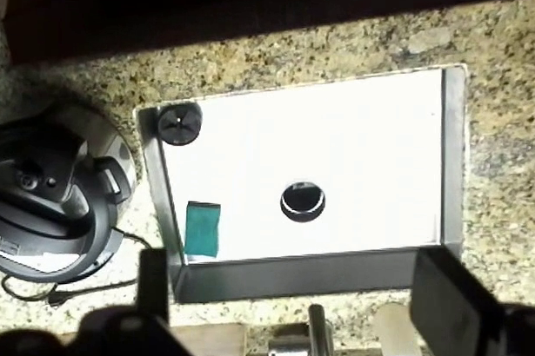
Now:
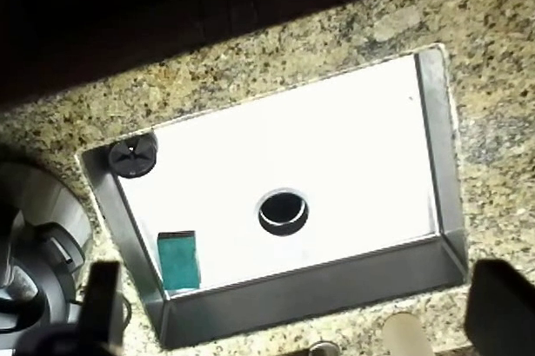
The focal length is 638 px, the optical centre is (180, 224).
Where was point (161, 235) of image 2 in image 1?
[190, 203]
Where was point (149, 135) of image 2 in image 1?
[197, 108]
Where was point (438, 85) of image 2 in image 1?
[458, 103]
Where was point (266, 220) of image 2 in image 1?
[286, 207]
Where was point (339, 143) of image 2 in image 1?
[363, 145]
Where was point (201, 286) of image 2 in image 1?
[218, 255]
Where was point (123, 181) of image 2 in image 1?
[166, 147]
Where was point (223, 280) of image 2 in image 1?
[239, 256]
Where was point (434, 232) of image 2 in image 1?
[436, 240]
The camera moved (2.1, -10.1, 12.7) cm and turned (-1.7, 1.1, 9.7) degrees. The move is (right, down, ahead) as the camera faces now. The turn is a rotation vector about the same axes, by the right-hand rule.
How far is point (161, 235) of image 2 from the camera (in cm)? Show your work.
Match in image 1: (190, 203)
Lens distortion: small
Without the rotation = (190, 203) rotated by (1.7, -1.1, -9.7) degrees = (173, 184)
Parallax in y = 184 − 235 = -51 px
Pixels from centre = 184 − 224 = -40 px
Depth = (focal length × move down − pixels from centre × move ahead) / parallax = (638 × (-10.1) − (-40) × 12.7) / (-51) = (-6443.8 − (-508)) / (-51) = -5935.8 / (-51) = 116.4 cm
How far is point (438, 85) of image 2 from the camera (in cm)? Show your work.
Match in image 1: (458, 103)
Lens distortion: small
Without the rotation = (458, 103) rotated by (1.7, -1.1, -9.7) degrees = (420, 40)
Parallax in y = 40 − 85 = -45 px
Pixels from centre = 40 − 224 = -184 px
Depth = (focal length × move down − pixels from centre × move ahead) / parallax = (638 × (-10.1) − (-184) × 12.7) / (-45) = (-6443.8 − (-2336.8)) / (-45) = -4107 / (-45) = 91.3 cm
